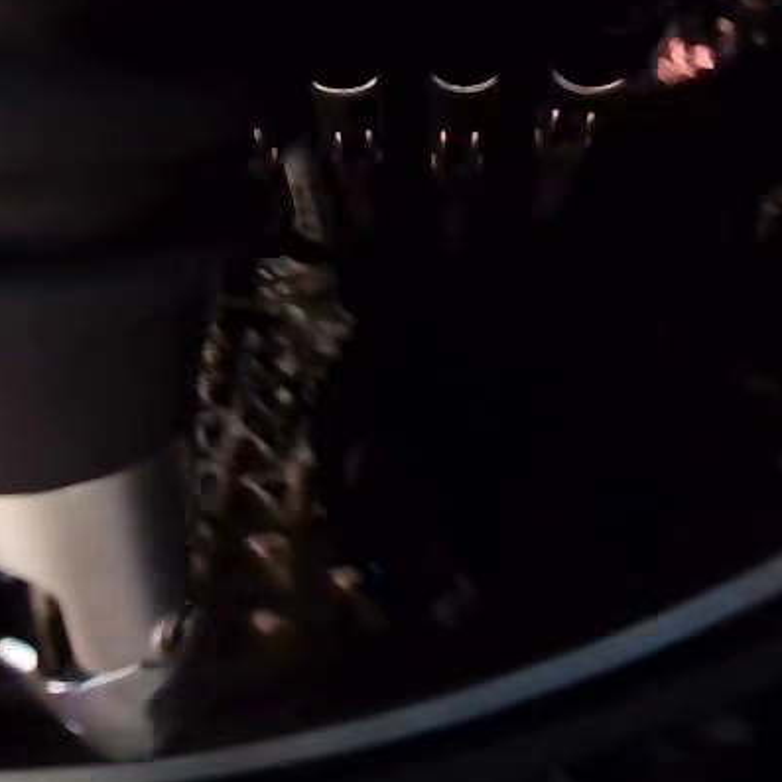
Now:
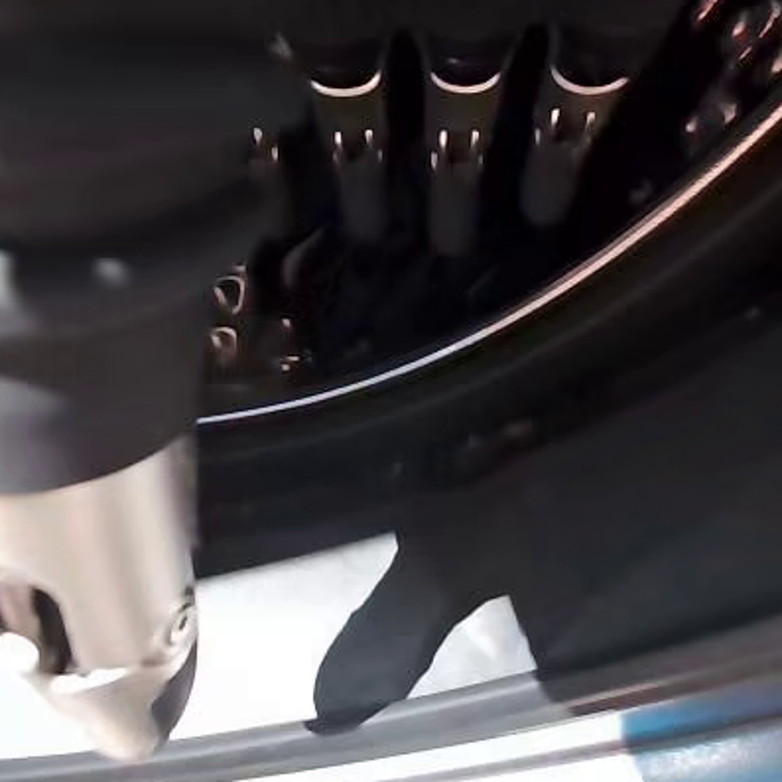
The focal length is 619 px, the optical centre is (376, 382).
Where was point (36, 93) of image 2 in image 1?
on the gripper
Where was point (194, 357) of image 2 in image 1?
on the gripper
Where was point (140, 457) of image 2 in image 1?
on the gripper
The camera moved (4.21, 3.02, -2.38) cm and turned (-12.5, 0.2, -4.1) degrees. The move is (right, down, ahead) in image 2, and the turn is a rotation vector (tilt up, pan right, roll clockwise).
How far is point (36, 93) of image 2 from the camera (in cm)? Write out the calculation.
In image 1: it moves with the camera, so can't triangulate
Depth by eye: about 4.3 cm
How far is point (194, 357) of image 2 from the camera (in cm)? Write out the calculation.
In image 1: it moves with the camera, so can't triangulate
Depth by eye: about 6.5 cm
